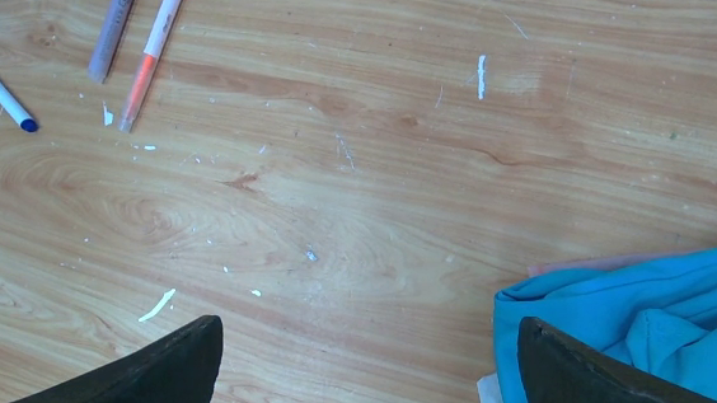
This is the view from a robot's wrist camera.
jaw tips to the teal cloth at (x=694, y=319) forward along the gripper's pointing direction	1.8 in
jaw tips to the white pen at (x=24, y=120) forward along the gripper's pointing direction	8.6 in
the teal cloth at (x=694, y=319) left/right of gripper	right
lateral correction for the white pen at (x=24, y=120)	left
